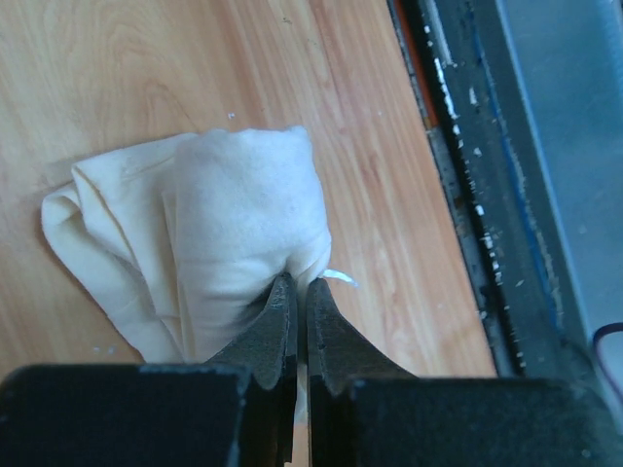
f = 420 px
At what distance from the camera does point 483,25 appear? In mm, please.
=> 332 mm
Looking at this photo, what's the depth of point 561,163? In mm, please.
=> 400 mm
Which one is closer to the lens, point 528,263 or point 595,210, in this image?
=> Point 528,263
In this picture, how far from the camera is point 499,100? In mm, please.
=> 334 mm
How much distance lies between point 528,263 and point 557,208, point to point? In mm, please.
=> 81 mm
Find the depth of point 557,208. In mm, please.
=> 378 mm
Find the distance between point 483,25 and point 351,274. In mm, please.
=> 249 mm
